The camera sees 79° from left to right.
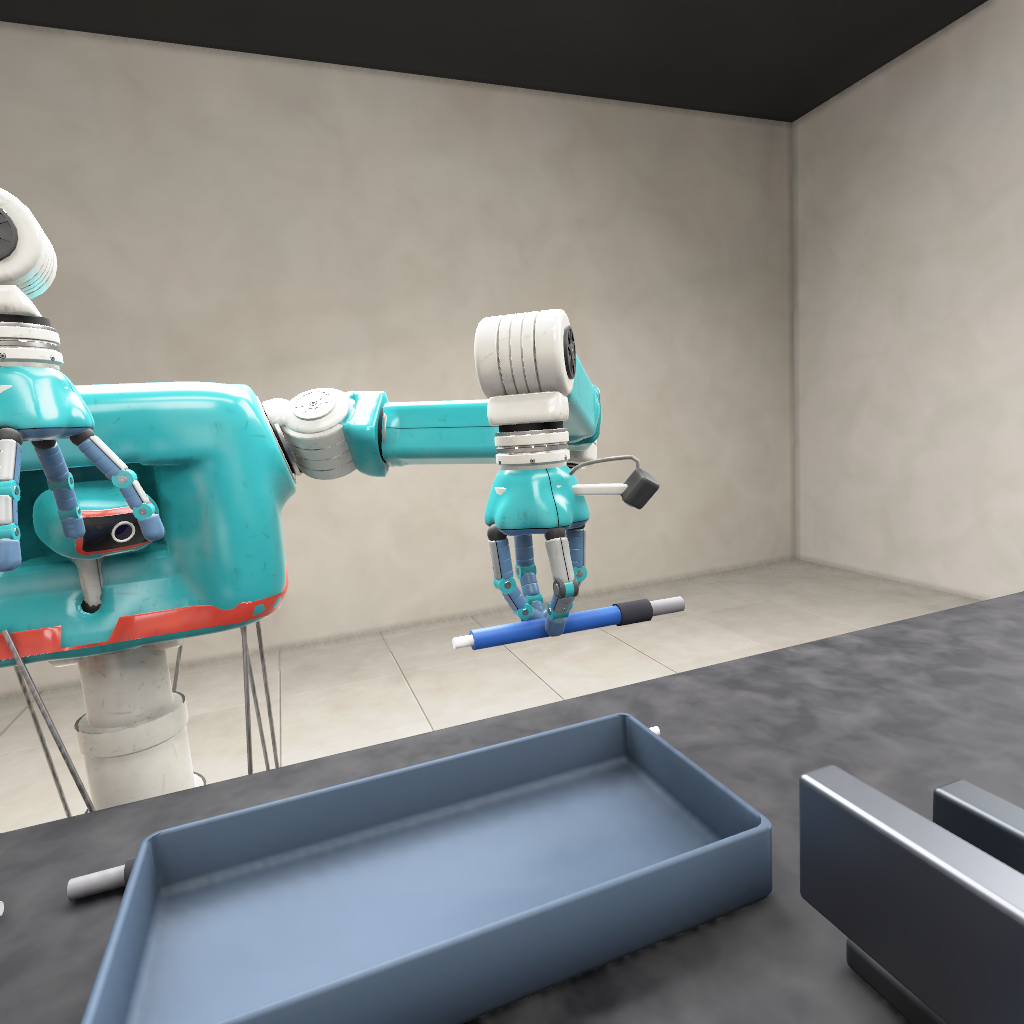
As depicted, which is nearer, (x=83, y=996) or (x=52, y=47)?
(x=83, y=996)

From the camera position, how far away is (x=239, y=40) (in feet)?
9.792

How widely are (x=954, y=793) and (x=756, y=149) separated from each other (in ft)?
15.849

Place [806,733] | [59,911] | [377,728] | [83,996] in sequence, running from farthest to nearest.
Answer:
[377,728], [806,733], [59,911], [83,996]

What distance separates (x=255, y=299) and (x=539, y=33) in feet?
6.392

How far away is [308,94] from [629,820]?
3.795 metres

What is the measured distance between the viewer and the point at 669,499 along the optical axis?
13.849 ft

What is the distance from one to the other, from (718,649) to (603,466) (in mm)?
1463

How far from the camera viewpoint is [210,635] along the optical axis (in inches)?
129.93

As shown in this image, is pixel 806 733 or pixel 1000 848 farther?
pixel 806 733

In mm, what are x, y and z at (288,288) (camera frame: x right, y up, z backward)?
(-1172, 1172, -3258)

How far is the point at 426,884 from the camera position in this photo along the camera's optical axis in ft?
1.363

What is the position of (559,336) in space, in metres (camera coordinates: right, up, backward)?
(0.035, 0.129, -0.457)

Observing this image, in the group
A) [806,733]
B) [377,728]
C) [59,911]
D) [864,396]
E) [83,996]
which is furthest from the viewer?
[864,396]

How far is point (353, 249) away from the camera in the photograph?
3350 millimetres

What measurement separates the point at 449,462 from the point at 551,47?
336.2 cm

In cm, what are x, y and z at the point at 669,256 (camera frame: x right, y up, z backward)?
(102.1, 165.6, -402.8)

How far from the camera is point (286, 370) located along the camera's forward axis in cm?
329.6

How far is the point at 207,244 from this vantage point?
3.108m

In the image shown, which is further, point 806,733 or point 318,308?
point 318,308

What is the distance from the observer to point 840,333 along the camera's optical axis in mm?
4082

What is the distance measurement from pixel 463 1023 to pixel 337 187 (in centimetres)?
368.1

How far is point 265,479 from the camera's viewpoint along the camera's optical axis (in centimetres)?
74.4
